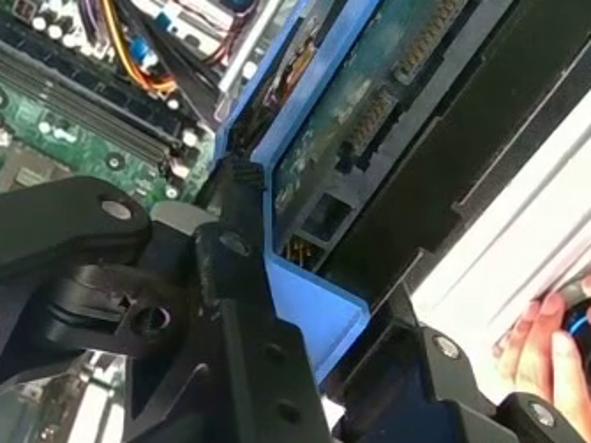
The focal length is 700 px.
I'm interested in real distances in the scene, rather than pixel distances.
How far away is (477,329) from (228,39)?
0.28m

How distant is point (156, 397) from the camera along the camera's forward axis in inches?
4.01

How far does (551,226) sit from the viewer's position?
0.47 metres

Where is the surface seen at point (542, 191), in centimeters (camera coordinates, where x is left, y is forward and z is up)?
(-15.6, 45.5, 1.8)

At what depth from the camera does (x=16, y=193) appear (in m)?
0.10

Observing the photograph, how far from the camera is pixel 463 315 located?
19.64 inches

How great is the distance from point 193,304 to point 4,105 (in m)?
0.34

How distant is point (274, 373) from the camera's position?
0.272 feet

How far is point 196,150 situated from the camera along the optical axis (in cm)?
40.2

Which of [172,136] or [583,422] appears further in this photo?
[583,422]

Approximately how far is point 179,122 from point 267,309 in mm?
313

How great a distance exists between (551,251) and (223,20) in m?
0.27

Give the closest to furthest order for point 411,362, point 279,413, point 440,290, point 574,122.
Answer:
point 279,413, point 411,362, point 574,122, point 440,290

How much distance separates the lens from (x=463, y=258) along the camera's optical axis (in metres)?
0.48

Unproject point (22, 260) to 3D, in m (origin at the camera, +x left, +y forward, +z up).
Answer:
(0.034, 0.085, -0.005)

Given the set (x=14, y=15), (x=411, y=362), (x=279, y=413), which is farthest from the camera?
(x=14, y=15)

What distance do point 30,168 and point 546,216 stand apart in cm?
32.7

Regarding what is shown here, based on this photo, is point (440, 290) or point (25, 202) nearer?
point (25, 202)

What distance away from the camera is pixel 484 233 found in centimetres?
46.8

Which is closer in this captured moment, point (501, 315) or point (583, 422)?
point (583, 422)

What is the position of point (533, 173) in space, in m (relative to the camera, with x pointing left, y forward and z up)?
(-0.148, 0.448, 0.029)

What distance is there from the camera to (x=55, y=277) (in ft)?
0.31

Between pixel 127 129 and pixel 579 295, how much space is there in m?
0.31
